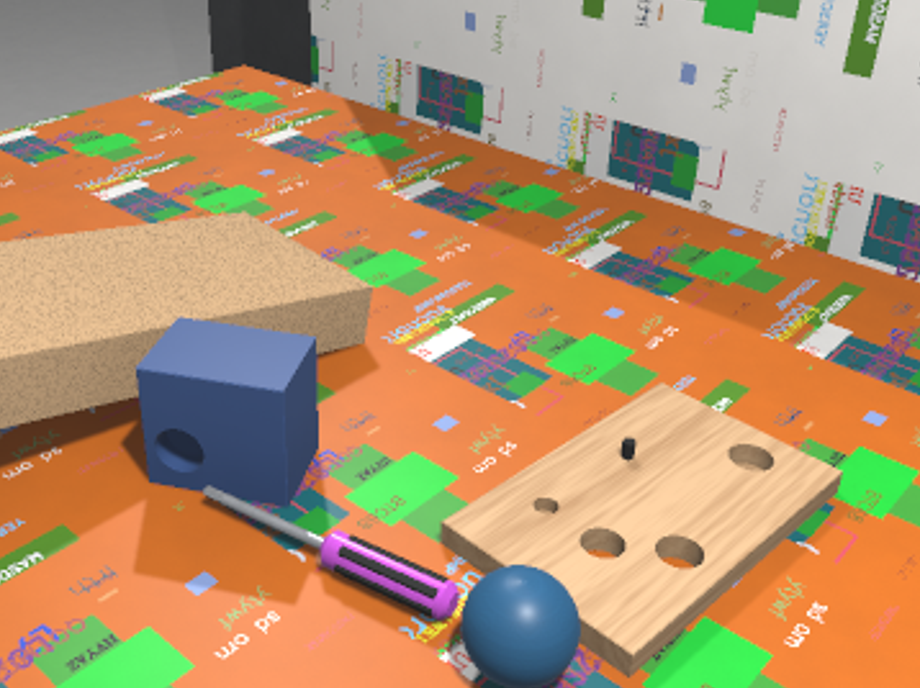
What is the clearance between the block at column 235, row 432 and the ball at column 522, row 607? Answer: approximately 106 mm
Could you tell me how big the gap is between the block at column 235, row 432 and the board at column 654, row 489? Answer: approximately 70 mm
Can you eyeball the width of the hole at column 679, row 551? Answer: approximately 20 mm
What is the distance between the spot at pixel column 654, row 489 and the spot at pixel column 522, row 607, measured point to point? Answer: approximately 125 mm
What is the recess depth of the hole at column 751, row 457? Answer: approximately 11 mm
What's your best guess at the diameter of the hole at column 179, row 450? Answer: approximately 23 mm
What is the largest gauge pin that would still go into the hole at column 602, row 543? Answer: approximately 19 mm
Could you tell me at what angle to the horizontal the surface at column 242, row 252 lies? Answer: approximately 10°
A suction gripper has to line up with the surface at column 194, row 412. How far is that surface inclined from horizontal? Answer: approximately 90°
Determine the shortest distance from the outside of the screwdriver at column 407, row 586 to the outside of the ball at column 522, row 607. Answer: approximately 12 mm
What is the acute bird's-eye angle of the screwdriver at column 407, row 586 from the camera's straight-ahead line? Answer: approximately 63°
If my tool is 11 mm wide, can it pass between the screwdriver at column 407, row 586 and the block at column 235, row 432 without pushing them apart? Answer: no
